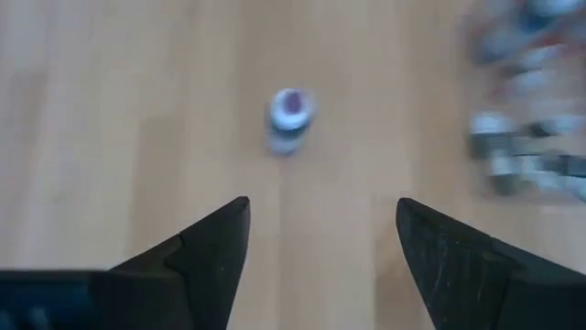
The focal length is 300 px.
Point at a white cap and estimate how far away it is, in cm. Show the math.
Location: (291, 104)
Endpoints: (293, 88), (293, 128)
Size in the image = 128 - 88 = 40 px
Actual size ~ 2.9 cm
Depth = focal length * actual size / size in the image = 300 * 2.9 / 40 = 21.8 cm
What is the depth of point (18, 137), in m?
0.28
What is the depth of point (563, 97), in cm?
33.7
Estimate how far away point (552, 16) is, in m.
0.26
